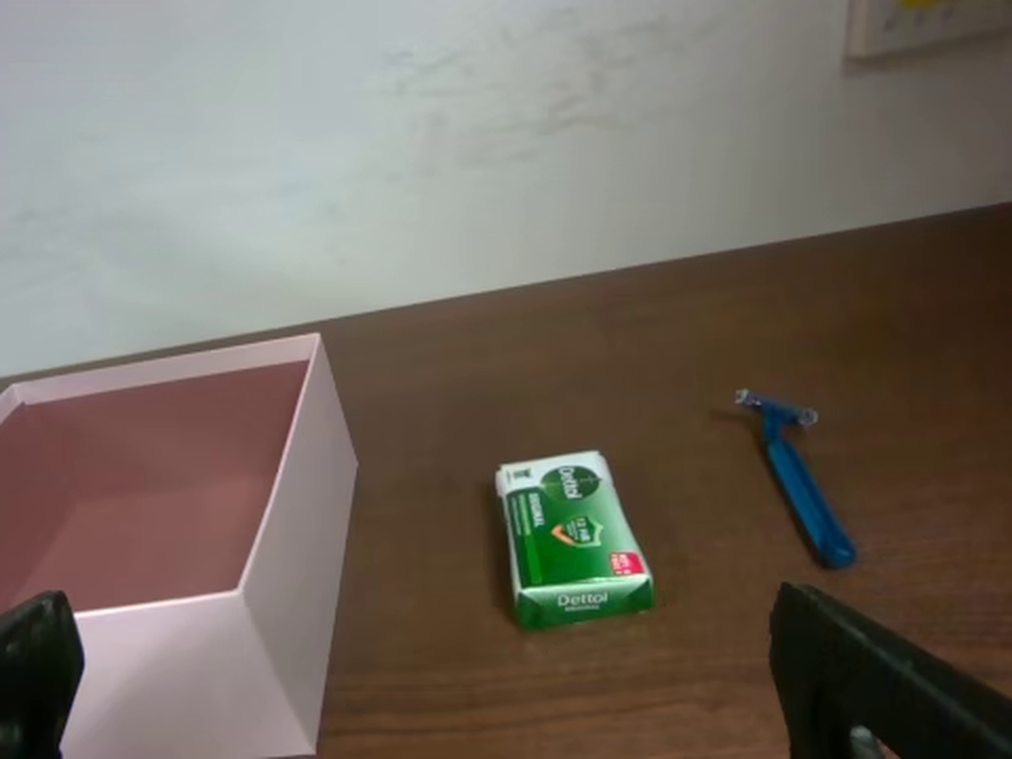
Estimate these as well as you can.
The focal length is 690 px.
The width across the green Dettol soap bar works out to 5.2cm.
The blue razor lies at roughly 37.4cm from the camera.
